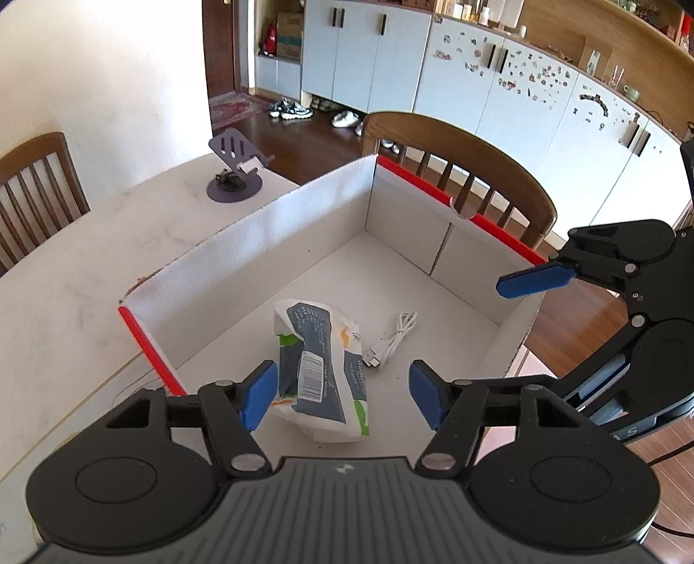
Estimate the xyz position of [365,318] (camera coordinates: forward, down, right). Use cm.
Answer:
(31.4, 2.6, 1.9)

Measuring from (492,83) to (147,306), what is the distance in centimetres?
178.5

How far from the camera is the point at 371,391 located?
0.888 feet

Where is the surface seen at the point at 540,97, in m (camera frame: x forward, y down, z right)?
(1.170, -0.959, 0.960)

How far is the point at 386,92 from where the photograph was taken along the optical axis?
1.741 meters

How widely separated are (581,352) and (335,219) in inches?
57.61

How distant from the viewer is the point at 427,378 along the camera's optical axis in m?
0.110

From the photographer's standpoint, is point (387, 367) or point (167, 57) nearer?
point (387, 367)

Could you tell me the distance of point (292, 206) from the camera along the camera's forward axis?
26.3 centimetres

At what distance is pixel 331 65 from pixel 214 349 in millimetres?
2246

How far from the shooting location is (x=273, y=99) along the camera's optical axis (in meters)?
2.419

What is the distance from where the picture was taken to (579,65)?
3.309ft

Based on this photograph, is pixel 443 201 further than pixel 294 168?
No

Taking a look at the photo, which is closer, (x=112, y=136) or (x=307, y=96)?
(x=112, y=136)

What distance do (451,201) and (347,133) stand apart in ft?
6.862

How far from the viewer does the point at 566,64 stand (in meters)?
0.967

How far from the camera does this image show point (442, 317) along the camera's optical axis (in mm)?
324

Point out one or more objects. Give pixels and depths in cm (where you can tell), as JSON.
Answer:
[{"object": "coiled white USB cable", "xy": [393, 339]}, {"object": "grey phone stand", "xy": [237, 169], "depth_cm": 37.3}]
